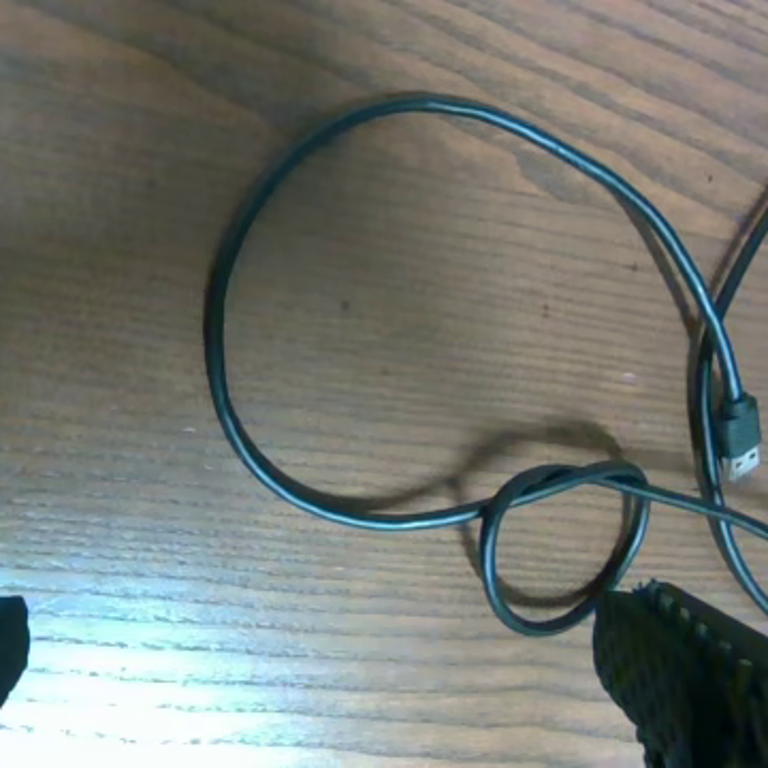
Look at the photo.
**Is it a move to the right to line the TCP up with the plug at (741, 440)?**
Yes.

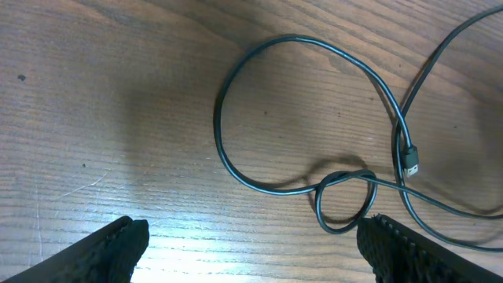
**Is it a move to the right to line the TCP up with the plug at (409, 163)?**
Yes.

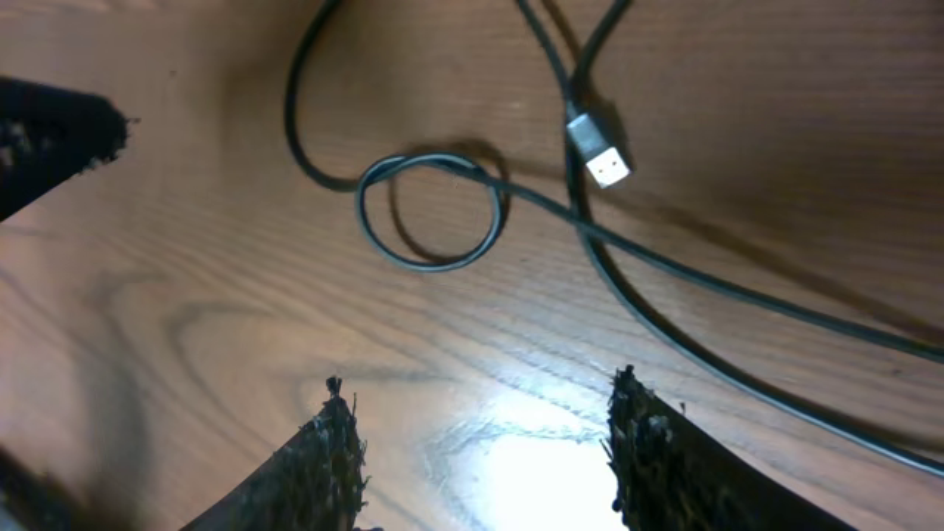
**Is it a move to the right to line the TCP up with the silver-tipped plug at (601, 152)?**
Yes.

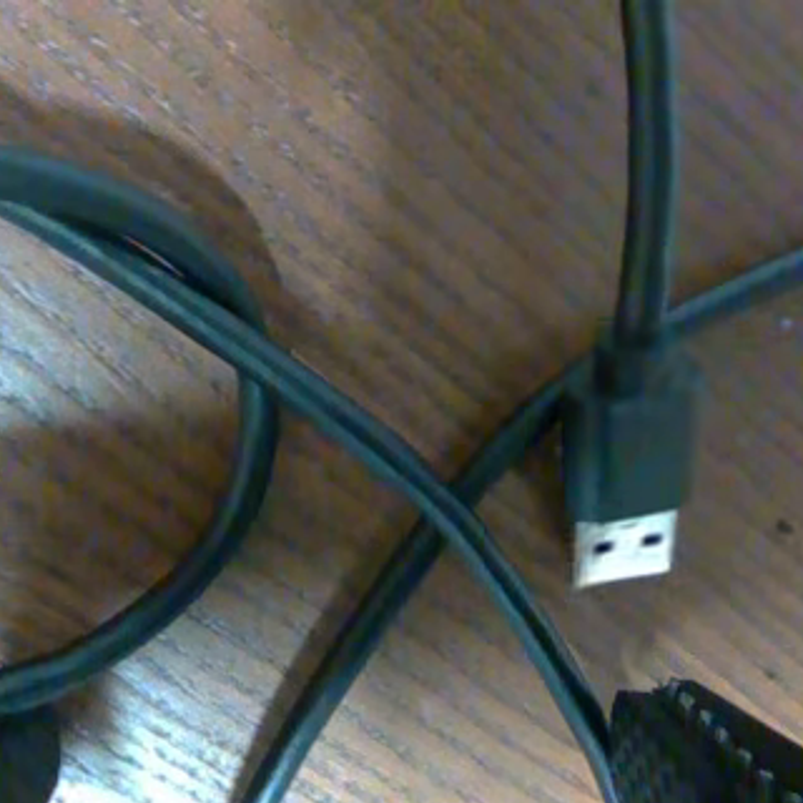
**Is it a move to the right to line the TCP up with the USB plug at (626, 478)?**
Yes.

